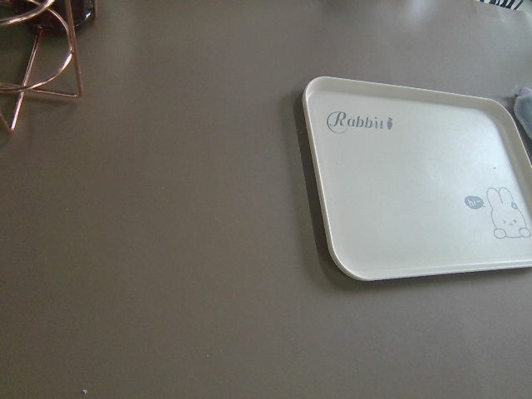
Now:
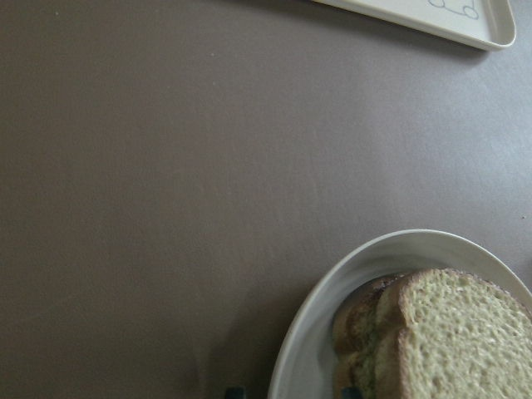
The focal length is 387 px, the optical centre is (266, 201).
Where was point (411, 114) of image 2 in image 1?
[497, 337]
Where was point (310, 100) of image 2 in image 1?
[434, 350]
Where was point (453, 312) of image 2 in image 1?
out of view
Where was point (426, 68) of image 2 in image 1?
[501, 294]
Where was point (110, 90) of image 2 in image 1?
[328, 383]
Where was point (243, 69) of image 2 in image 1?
[393, 340]
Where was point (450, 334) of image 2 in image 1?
out of view
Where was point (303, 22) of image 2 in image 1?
[420, 289]
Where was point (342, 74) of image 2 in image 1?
[449, 321]
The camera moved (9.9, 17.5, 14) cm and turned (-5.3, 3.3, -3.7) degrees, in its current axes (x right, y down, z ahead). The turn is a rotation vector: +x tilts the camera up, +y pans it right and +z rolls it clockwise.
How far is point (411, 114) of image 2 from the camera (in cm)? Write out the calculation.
Same point in image 1: (497, 337)
Lens distortion: small
Corrected for the turn = (497, 337) rotated by (5.3, -3.3, 3.7) degrees = (454, 307)
Disparity in y = 307 - 114 = 193 px
Pixels from centre = 307 - 201 = 106 px
Depth = (focal length * move down - pixels from centre * move ahead) / disparity = (387 * 17.5 - 106 * 14) / 193 = (6772.5 - 1484) / 193 = 5288.5 / 193 = 27.4 cm
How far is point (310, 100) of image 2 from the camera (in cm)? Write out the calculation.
Same point in image 1: (434, 350)
Lens distortion: small
Corrected for the turn = (434, 350) rotated by (5.3, -3.3, 3.7) degrees = (395, 317)
Disparity in y = 317 - 100 = 217 px
Pixels from centre = 317 - 201 = 116 px
Depth = (focal length * move down - pixels from centre * move ahead) / disparity = (387 * 17.5 - 116 * 14) / 217 = (6772.5 - 1624) / 217 = 5148.5 / 217 = 23.7 cm
